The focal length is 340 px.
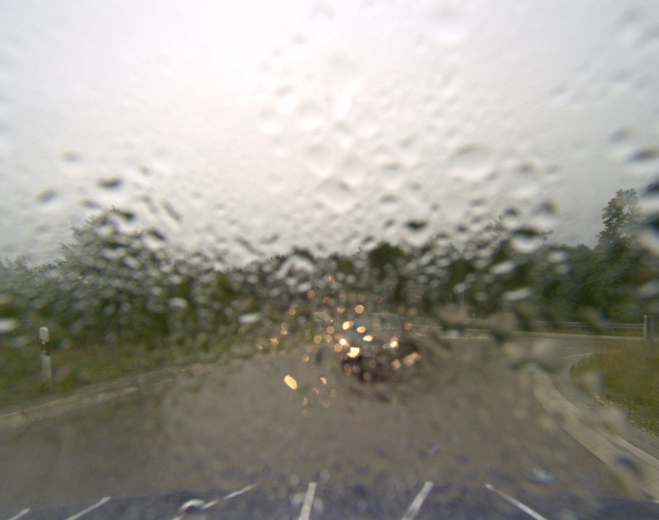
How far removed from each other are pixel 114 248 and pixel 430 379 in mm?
11226

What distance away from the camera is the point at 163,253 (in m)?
13.5

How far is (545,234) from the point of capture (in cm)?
3893

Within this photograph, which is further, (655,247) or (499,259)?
(499,259)

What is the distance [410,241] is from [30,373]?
48132 millimetres

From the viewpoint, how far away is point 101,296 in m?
11.6

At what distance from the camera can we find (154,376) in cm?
731

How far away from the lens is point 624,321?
26492mm

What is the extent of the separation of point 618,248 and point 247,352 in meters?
33.9

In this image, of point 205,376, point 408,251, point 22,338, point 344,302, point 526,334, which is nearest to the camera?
point 205,376

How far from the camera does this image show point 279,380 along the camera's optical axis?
7619mm

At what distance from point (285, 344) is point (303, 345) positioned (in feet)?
2.45

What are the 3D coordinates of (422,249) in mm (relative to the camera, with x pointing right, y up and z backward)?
(13141, 1196, -50953)

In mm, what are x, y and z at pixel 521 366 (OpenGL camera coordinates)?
(5720, -3217, -10266)

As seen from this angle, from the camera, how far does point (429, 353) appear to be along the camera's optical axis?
42.4 ft

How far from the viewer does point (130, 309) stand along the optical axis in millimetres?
11920

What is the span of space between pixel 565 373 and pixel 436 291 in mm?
39516

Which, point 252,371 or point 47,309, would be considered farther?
point 47,309

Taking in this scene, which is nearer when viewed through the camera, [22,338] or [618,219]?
[22,338]

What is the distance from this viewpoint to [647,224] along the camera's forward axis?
1077 inches

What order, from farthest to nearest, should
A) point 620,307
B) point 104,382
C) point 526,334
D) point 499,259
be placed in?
1. point 499,259
2. point 620,307
3. point 526,334
4. point 104,382

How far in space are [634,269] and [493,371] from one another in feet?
96.0

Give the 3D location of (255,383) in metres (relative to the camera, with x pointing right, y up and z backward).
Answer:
(-1.65, -2.74, -7.21)
